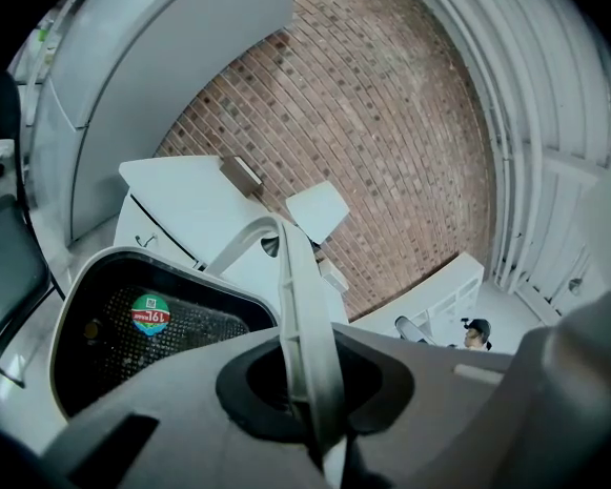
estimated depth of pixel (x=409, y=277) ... 132 centimetres
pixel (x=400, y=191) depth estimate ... 92 centimetres
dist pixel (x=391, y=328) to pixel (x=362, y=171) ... 129 centimetres
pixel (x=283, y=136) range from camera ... 74 centimetres
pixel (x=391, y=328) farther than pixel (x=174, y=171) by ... 79 centimetres
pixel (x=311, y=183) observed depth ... 87 centimetres
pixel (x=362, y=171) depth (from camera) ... 85 centimetres
